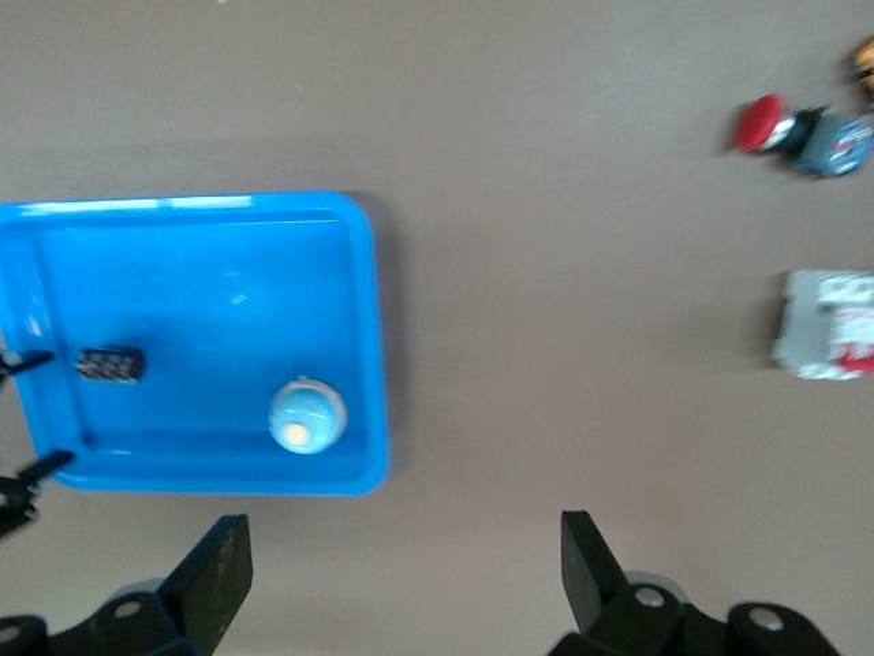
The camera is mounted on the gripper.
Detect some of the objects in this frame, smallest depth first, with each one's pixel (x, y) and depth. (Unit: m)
light blue round container: [306, 416]; 0.442 m
blue plastic tray: [227, 299]; 0.453 m

